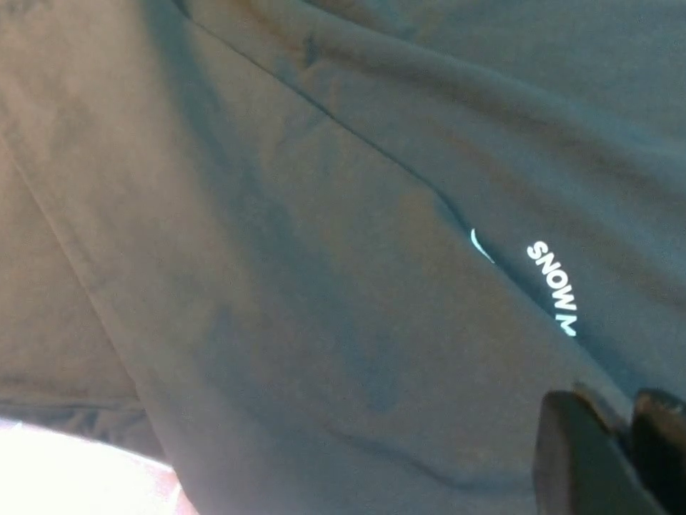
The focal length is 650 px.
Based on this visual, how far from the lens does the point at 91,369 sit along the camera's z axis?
347mm

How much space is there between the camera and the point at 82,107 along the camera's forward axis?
1.309 feet

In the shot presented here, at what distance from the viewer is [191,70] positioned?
387 millimetres

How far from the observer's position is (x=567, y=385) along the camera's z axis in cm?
28.7

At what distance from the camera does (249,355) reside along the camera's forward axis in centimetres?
32.8

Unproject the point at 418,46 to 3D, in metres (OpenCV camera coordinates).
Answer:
(0.041, -0.114, 0.351)

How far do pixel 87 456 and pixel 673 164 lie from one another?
322 millimetres

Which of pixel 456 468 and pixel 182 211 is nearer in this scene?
pixel 456 468

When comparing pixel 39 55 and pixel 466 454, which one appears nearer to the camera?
pixel 466 454

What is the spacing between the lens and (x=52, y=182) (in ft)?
1.275

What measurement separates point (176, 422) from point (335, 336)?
3.58 inches

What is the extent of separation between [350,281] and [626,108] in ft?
0.528

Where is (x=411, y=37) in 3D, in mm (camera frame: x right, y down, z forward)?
(38, -120, 357)

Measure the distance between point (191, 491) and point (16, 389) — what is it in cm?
11.7

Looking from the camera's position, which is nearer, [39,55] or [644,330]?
[644,330]

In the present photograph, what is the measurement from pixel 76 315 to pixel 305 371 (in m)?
0.135

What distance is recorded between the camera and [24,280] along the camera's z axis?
0.374 m

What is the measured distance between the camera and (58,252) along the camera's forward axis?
0.373 metres

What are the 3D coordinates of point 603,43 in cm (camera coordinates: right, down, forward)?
(13.3, -10.9, 33.0)

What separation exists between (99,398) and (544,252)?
23.7 cm

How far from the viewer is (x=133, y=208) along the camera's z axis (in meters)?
0.370
